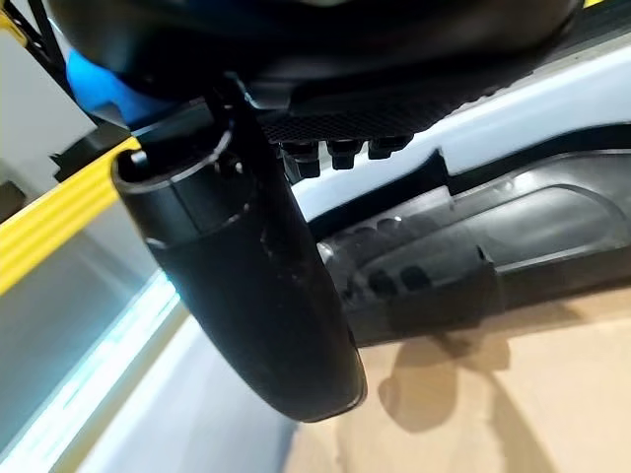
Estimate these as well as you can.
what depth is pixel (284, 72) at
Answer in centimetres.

5.5

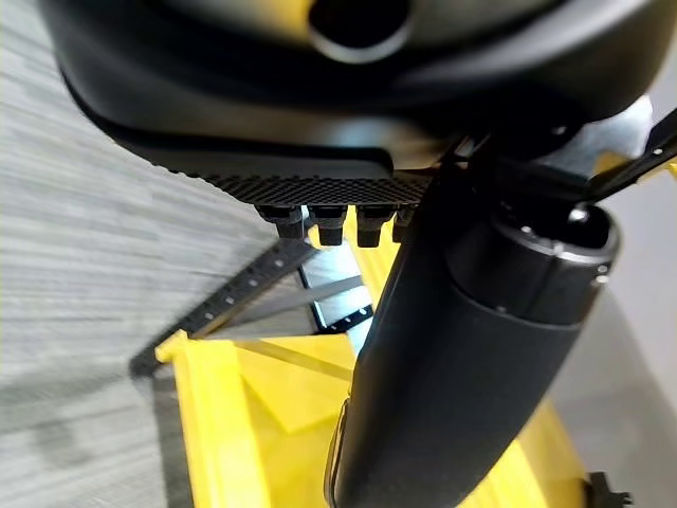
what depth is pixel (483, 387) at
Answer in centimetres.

7.1

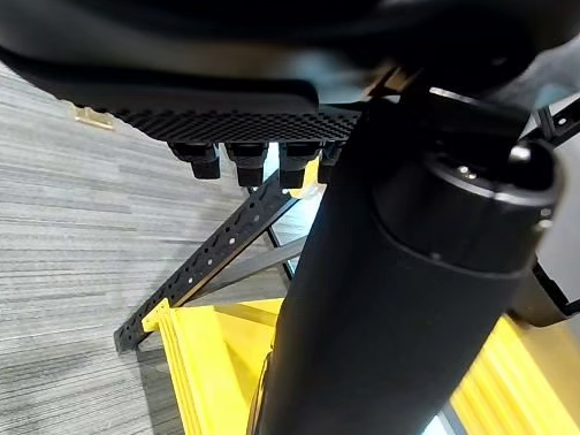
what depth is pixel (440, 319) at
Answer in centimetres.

7.0

